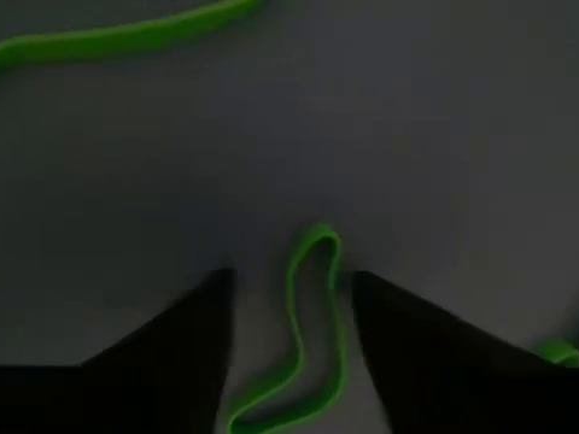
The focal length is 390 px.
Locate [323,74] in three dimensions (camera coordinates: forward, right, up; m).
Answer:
(0.092, 0.008, 0.033)

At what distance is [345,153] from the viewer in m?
0.100

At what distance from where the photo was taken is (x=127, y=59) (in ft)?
0.271

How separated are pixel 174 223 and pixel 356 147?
5.0 centimetres

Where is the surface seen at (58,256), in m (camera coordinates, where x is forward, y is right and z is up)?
(0.094, -0.058, -0.010)

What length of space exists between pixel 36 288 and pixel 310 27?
0.305 feet

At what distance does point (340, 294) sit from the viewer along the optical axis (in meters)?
0.114

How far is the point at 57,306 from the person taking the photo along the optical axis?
3.87 inches

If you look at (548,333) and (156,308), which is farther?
(548,333)

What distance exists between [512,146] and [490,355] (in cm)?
6.6

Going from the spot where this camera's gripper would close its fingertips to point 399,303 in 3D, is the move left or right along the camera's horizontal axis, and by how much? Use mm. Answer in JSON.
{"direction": "right", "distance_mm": 21}

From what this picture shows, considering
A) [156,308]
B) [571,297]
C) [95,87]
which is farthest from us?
[571,297]

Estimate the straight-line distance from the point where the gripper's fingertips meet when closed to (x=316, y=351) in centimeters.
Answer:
2.5

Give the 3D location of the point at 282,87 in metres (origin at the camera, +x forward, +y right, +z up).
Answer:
(0.091, -0.002, 0.030)

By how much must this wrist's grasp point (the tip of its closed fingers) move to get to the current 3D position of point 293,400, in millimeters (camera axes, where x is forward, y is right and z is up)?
(15, -1, -40)

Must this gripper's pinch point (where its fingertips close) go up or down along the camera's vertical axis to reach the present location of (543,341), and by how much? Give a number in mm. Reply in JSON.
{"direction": "down", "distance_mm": 23}

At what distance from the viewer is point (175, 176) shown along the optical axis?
9.3 cm

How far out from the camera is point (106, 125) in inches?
3.40

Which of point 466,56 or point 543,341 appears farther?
point 543,341

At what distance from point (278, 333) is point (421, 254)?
1.86 inches

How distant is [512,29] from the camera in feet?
0.318

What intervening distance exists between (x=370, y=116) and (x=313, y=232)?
3.3cm

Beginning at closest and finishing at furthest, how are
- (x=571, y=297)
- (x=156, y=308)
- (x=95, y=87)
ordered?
(x=95, y=87)
(x=156, y=308)
(x=571, y=297)

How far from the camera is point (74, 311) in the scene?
10.0 centimetres

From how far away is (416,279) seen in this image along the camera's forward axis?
0.385 ft

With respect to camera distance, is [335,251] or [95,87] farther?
[335,251]

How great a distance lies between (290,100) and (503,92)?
2.16 inches
